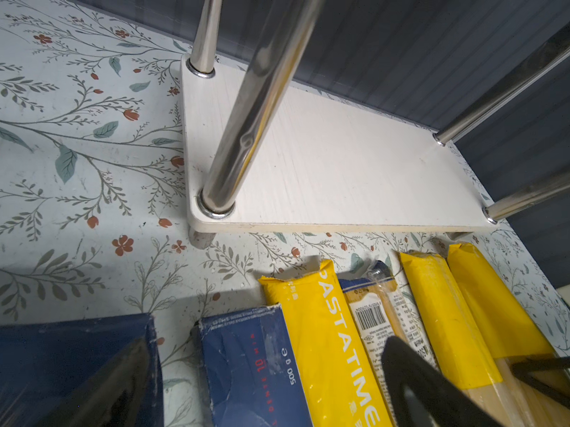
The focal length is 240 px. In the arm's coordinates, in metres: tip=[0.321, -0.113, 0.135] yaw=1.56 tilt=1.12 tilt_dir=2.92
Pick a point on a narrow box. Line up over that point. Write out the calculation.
Narrow box: pixel (248, 369)
Going straight down, the gripper lands at: (211, 370)
Offset right in the image ≈ 0.025 m
Offset up in the image ≈ 0.000 m
Image right, in the arm's axes = (cos(yaw), sin(yaw)) = (cos(1.56), sin(1.56)) = (0.011, 1.000)
Image up, in the arm's axes = (-sin(yaw), cos(yaw)) = (-1.000, 0.011)
Move = offset right × image right + offset up × image up = 0.025 × (0.011, 1.000) + 0.000 × (-1.000, 0.011) = (0.000, 0.025) m
New position = tip + move = (0.321, -0.113) + (0.000, 0.025) = (0.321, -0.088) m
Distance to move = √(0.000² + 0.025²) = 0.025 m
Lined up to begin with (within 0.02 m)? 0.025 ≥ 0.02, so no
